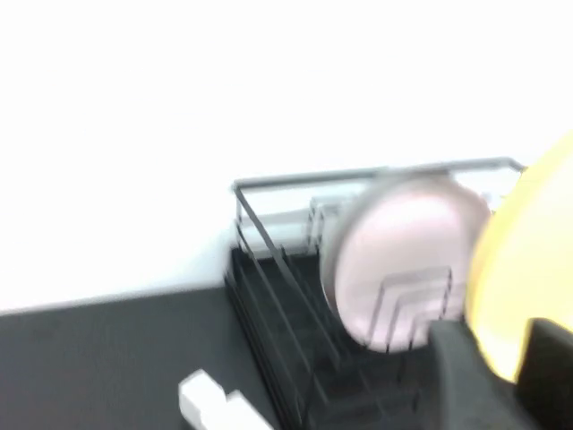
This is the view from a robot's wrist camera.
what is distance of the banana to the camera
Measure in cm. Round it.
No banana in this image.
